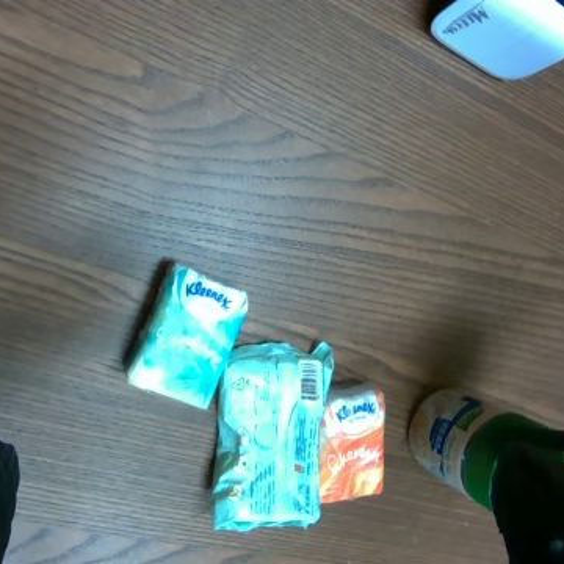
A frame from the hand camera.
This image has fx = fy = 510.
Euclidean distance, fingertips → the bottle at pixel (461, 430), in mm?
~280 mm
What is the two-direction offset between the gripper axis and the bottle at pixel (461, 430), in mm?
right 139 mm, then down 160 mm
